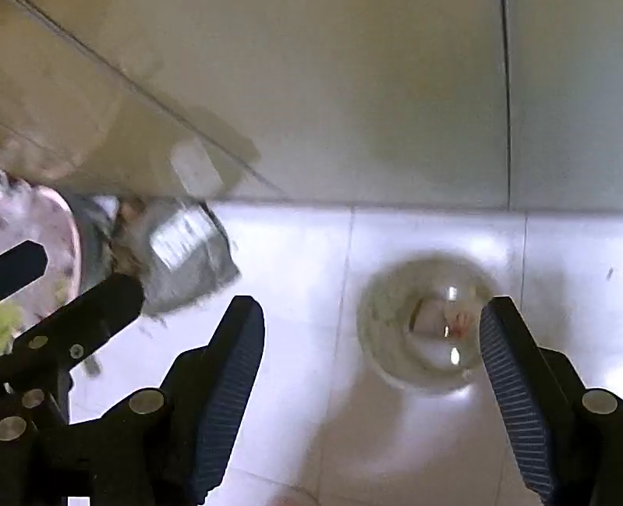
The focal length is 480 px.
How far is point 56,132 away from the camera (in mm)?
570

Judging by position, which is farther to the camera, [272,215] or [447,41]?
[272,215]

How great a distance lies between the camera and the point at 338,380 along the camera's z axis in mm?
761

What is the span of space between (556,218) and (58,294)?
2.892ft

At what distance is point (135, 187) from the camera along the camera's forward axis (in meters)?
0.85

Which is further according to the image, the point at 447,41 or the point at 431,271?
the point at 431,271

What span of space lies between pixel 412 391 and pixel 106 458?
69.1cm

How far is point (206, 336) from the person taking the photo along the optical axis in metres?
0.88

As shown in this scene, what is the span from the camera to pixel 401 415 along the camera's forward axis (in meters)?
0.71

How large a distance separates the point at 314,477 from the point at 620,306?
0.56m

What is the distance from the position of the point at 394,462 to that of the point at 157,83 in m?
0.63

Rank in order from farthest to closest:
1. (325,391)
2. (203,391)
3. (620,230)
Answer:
(325,391), (620,230), (203,391)

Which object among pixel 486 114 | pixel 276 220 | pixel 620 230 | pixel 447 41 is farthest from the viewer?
pixel 276 220

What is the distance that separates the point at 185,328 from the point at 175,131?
19.06 inches

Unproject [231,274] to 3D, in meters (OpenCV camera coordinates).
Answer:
(-0.147, 0.040, 0.871)

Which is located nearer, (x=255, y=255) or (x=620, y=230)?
(x=620, y=230)

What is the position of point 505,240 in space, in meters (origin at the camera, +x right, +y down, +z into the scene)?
(0.297, -0.015, 0.696)

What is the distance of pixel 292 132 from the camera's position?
0.48 meters

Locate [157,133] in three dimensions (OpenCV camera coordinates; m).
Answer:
(-0.183, -0.135, 0.531)

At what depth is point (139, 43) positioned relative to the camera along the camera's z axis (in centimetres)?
31.8

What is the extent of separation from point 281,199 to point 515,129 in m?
0.48

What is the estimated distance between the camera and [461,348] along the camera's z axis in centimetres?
65.1

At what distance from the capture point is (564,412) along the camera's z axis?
0.08m
